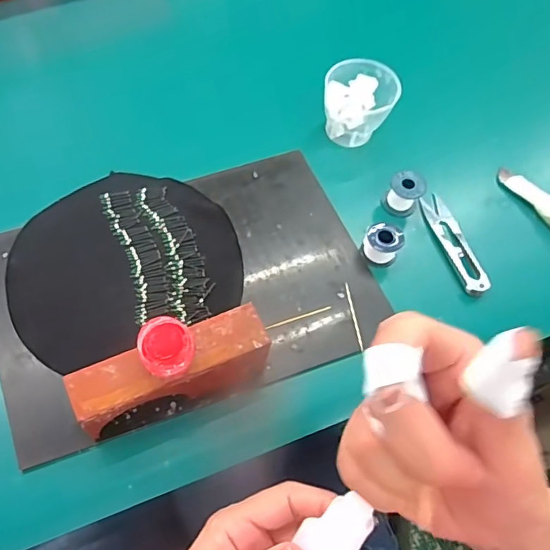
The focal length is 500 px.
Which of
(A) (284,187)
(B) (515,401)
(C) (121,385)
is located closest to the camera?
(B) (515,401)

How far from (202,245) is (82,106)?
0.36 metres

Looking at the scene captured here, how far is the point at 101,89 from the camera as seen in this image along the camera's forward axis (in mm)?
660

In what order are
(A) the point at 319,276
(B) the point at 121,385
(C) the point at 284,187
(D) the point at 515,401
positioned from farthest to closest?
(C) the point at 284,187
(A) the point at 319,276
(B) the point at 121,385
(D) the point at 515,401

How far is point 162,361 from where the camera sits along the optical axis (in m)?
0.29

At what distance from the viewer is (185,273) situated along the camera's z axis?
1.304 feet

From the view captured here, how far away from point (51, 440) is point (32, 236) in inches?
6.93

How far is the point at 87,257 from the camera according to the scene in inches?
15.60

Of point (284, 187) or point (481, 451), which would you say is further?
point (284, 187)

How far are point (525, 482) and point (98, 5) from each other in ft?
2.18

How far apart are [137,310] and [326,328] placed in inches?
5.79

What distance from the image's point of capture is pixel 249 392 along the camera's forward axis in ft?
1.16

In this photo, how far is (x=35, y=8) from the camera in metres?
0.60

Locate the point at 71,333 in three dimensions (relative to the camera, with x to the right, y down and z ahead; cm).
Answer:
(-15.6, 4.5, 36.2)

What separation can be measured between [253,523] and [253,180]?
11.70 inches

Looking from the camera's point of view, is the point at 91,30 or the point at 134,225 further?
the point at 91,30

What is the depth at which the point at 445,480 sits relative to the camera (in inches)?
7.16

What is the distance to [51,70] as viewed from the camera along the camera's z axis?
0.63 meters

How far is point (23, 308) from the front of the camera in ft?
1.20

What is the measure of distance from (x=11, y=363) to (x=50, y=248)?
0.10m

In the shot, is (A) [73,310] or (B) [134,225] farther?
(B) [134,225]

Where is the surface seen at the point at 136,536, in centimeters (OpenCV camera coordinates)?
(-13.5, 25.6, 44.2)

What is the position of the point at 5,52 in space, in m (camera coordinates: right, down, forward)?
(-0.322, -0.261, 0.595)
